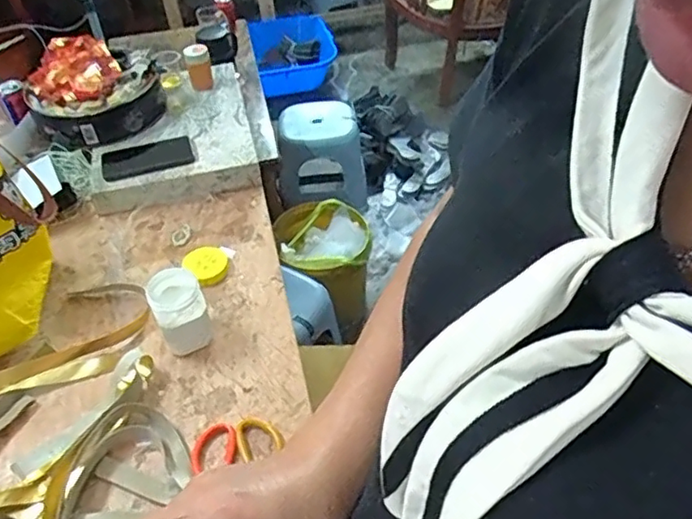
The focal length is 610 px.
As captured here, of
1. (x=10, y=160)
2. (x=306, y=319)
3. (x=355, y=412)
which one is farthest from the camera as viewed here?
(x=306, y=319)

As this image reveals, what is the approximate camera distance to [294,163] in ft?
6.39

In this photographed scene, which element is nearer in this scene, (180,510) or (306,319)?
(180,510)

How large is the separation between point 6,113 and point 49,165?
0.556 feet

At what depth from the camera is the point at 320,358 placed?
123.3cm

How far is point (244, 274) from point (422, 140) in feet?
5.00

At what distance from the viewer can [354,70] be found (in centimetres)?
282.9

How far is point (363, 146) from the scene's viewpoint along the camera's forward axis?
219.4 cm

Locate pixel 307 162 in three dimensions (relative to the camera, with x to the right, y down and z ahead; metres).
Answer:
(-0.132, -0.326, 2.048)

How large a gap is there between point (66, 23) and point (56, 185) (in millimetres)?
1705

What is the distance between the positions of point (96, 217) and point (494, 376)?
1.00m

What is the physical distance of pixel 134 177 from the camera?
1.06 metres

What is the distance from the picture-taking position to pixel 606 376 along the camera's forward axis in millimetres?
174

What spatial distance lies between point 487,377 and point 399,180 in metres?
1.99

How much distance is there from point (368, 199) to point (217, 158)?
110.1 cm

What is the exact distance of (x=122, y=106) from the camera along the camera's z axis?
1127 mm

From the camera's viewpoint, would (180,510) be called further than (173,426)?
No

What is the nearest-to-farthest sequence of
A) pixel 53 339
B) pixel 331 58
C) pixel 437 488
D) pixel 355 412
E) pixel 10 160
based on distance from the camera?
1. pixel 437 488
2. pixel 355 412
3. pixel 53 339
4. pixel 10 160
5. pixel 331 58

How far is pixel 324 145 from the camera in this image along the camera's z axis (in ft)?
6.71

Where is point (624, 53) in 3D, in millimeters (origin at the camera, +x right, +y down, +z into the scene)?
(93, -69, 211)

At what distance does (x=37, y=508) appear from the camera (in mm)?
690

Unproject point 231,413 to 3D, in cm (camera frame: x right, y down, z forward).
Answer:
(-14.6, 19.7, 77.1)

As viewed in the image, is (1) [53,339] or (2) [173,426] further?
(1) [53,339]
